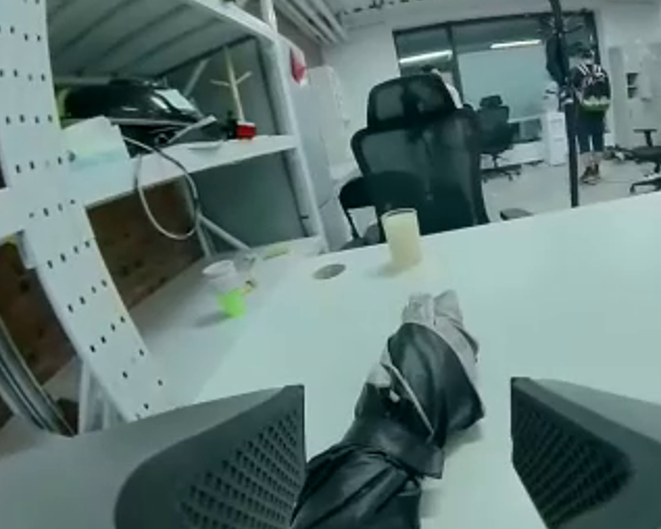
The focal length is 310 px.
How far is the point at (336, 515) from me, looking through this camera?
Looks like 0.140 meters.
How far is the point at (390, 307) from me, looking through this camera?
Looks like 0.390 meters.
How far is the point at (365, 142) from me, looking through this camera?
Looks like 1.162 meters.
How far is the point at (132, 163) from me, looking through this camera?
Looks like 0.507 meters.
